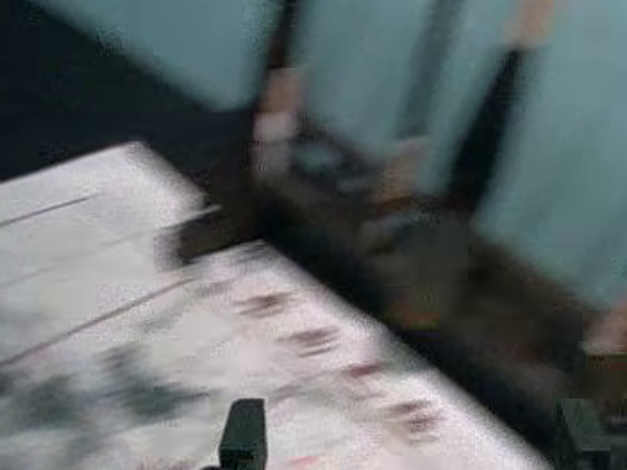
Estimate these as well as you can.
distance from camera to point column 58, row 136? Depth: 52 cm.
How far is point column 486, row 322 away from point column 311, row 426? Estimated: 10 cm.
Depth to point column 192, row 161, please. Looks like 52 cm.
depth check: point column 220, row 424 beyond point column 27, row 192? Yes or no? No
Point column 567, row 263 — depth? Somewhere near 43 cm.
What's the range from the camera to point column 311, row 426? Looks like 35 cm.
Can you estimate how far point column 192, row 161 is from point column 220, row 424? Just about 23 cm.
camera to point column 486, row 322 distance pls About 33 cm from the camera.
